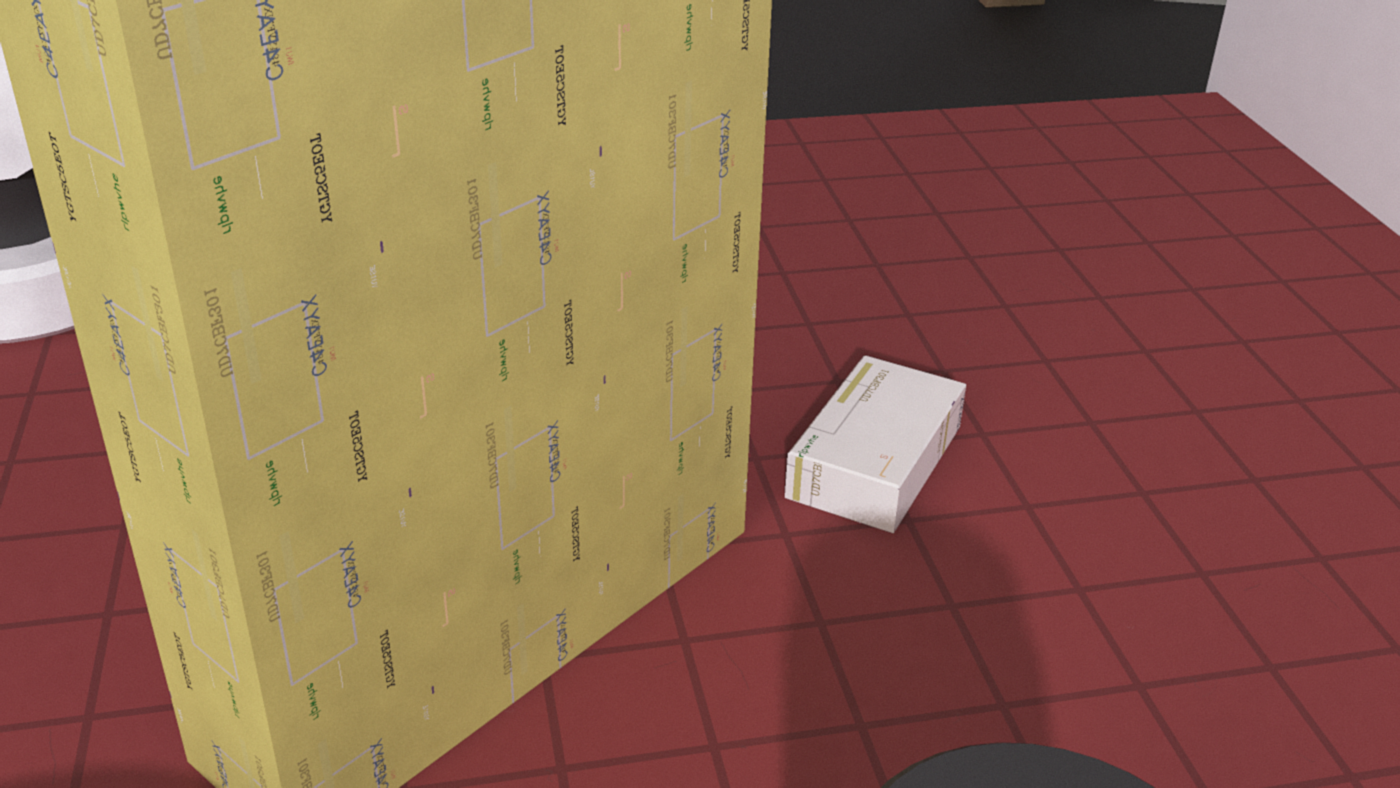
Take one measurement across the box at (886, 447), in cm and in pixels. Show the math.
Physical size ≈ 4.8 cm
Edge pixels: (823, 408), (929, 474)
Size in pixels = sqrt((929 - 823)^2 + (474 - 408)^2) = 125 px
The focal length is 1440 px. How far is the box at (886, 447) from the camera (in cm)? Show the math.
Distance from the camera = focal length * physical size / size in pixels = 1440 * 4.8 / 125 = 55.3 cm
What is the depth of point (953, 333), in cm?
64.9
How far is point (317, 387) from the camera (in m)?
0.34
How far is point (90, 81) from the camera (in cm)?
28.7
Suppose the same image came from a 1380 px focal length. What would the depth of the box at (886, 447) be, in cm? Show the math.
Distance from the camera = focal length * physical size / size in pixels = 1380 * 4.8 / 125 = 53.0 cm
